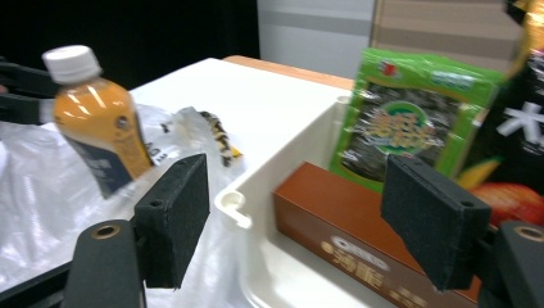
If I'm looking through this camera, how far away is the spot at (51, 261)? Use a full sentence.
Along the camera's viewing axis, the spot at (51, 261) is 24.6cm out.
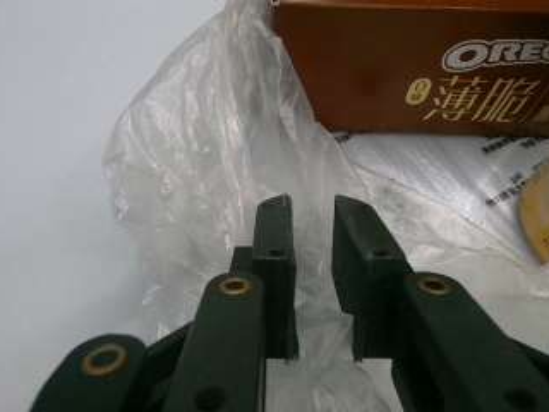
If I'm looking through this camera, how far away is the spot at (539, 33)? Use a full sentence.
Along the camera's viewing axis, the spot at (539, 33) is 11.8cm out.
